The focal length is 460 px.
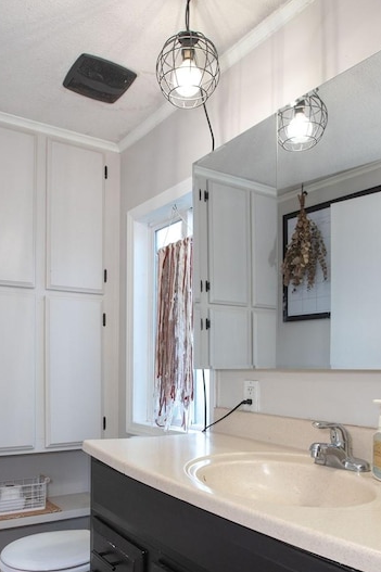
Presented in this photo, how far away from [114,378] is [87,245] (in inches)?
30.1

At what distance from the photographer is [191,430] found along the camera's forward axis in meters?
2.17

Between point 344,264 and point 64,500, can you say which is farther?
point 64,500

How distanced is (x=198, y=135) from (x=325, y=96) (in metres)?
0.73

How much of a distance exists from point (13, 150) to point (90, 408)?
1.41 metres

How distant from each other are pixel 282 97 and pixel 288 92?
0.08 feet

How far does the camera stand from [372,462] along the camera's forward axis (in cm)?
113

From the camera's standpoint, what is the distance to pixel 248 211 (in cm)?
180

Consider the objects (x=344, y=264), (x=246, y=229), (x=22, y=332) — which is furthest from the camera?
(x=22, y=332)

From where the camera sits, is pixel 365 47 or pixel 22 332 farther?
pixel 22 332

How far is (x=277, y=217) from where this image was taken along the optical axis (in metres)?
1.67

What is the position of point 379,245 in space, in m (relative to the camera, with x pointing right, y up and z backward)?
(0.52, 0.10, -1.36)

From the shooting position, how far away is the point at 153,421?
8.08 ft

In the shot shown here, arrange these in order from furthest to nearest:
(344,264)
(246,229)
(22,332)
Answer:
(22,332) → (246,229) → (344,264)

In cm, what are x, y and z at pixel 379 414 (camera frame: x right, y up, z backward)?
(52, -36, -126)

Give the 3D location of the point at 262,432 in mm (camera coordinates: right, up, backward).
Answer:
(258, -530, -1615)

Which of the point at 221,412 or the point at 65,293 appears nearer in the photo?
the point at 221,412

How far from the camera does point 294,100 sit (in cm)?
171

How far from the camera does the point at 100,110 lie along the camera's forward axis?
8.20ft

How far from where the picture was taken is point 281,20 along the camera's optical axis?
182 centimetres

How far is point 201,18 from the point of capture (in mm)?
1887

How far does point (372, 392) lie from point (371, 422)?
9cm

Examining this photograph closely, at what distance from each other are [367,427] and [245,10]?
147cm
